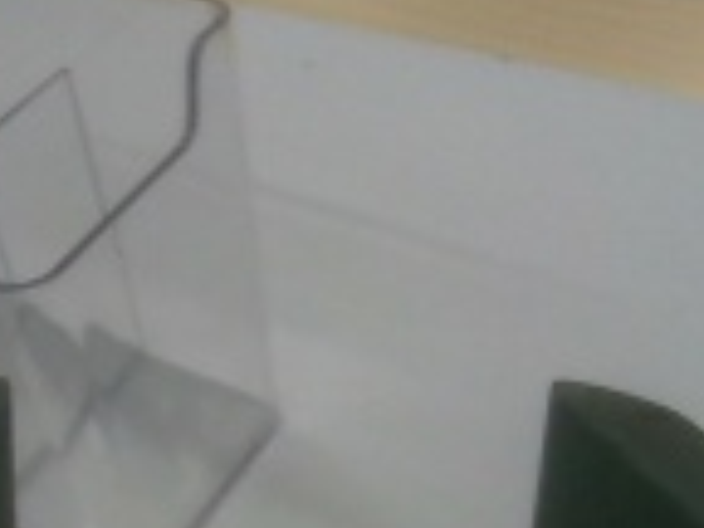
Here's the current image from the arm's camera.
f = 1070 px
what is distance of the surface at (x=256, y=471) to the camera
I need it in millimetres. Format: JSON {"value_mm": 233}
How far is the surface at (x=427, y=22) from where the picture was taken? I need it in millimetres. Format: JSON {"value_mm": 414}
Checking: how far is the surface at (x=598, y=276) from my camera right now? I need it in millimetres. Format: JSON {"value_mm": 276}
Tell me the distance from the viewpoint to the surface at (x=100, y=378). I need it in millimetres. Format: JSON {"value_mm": 172}
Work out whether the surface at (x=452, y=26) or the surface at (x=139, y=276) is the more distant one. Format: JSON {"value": "surface at (x=452, y=26)"}
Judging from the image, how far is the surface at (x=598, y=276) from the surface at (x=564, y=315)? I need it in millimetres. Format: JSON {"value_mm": 16}
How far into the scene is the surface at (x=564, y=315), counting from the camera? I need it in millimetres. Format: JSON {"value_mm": 266}
